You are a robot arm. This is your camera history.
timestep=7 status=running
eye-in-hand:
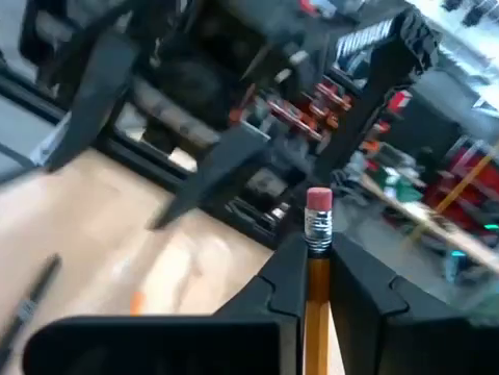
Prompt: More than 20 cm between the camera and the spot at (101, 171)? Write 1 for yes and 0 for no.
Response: 1

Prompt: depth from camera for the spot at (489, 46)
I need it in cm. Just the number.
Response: 379.1

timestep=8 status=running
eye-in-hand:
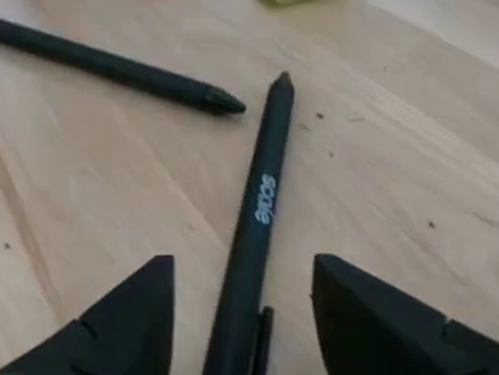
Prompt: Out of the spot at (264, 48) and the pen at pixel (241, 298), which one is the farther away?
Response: spot at (264, 48)

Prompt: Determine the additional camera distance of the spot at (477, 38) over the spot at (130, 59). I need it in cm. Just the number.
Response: 3.3

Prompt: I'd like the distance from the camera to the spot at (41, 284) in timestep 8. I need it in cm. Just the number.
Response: 12.9

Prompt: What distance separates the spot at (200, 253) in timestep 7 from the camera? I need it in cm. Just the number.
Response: 48.1

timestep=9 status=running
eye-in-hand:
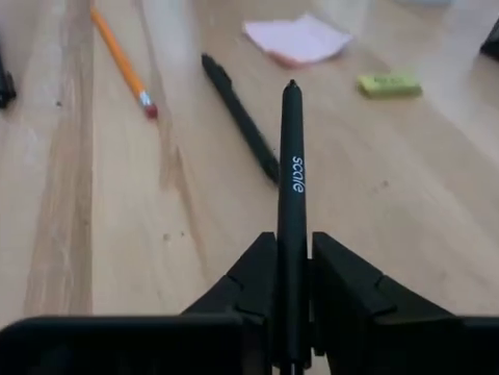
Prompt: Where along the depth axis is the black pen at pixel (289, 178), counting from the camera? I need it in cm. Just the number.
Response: 11.8

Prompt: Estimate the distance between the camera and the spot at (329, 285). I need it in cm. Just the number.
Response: 7.9

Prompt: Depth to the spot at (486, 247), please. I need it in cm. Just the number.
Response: 16.1

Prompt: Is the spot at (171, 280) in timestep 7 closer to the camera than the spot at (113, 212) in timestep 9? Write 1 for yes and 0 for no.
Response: 0

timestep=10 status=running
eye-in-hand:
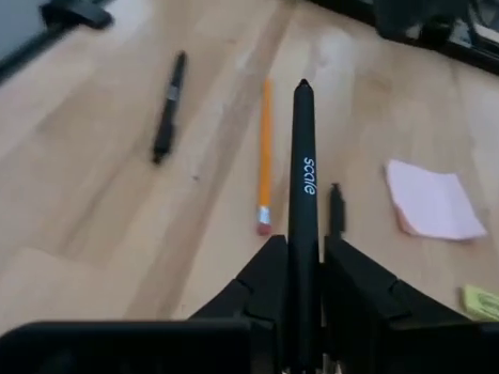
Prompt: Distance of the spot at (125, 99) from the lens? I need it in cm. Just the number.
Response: 29.0

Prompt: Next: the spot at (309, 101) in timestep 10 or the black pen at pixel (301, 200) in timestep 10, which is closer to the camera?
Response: black pen at pixel (301, 200) in timestep 10

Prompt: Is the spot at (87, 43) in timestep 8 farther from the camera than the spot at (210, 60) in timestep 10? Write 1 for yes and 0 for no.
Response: 0

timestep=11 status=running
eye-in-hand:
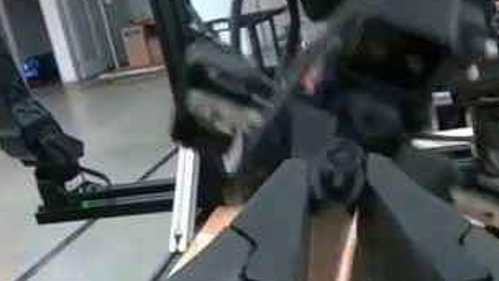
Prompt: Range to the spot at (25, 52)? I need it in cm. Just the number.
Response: 547.9

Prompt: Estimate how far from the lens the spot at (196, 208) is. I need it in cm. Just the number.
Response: 69.0

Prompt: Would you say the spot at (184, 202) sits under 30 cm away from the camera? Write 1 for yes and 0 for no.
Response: 0

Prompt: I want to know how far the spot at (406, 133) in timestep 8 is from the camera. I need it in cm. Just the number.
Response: 18.2

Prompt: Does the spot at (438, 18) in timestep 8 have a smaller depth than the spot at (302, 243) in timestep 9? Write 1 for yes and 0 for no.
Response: 0

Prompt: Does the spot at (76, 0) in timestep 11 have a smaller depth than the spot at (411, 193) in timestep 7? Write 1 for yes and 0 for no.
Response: 0

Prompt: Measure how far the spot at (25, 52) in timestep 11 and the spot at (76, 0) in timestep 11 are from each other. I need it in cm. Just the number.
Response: 75.4

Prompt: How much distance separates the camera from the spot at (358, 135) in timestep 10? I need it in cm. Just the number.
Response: 33.2

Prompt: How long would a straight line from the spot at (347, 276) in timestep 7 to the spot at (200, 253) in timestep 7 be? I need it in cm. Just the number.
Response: 42.1

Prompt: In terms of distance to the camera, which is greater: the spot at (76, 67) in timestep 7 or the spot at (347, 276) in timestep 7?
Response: spot at (76, 67) in timestep 7

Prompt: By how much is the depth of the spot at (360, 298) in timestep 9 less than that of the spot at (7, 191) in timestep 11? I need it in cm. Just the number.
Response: 379.1

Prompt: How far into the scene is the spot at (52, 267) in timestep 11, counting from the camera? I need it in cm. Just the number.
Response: 264.9

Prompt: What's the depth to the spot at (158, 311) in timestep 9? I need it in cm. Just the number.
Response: 13.3

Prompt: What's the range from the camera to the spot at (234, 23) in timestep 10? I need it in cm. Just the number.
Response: 40.5

